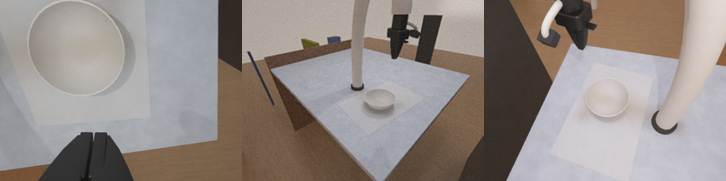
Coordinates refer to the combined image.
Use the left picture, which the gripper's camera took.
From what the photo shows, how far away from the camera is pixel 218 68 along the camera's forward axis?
3.984 ft

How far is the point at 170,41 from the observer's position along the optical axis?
0.346 meters

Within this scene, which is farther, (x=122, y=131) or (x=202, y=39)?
(x=122, y=131)

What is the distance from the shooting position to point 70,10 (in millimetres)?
301

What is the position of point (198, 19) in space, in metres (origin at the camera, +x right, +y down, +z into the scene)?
(0.139, -0.130, 0.328)

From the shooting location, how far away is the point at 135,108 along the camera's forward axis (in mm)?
413

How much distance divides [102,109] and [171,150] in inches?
51.68

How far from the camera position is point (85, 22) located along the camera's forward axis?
32.4 cm

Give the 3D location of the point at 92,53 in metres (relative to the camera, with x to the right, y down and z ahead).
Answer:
(-0.057, -0.073, 0.354)

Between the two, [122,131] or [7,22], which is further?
[122,131]

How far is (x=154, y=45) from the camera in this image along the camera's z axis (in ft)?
1.148

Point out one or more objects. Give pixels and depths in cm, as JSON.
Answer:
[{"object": "bowl", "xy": [76, 47], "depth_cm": 34.9}]

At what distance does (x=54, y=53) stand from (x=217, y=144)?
156.9cm

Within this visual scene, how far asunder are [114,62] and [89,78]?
0.064 meters

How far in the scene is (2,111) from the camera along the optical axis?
0.427 metres

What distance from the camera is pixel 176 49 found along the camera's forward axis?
13.88 inches

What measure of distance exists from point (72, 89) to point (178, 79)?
219 mm
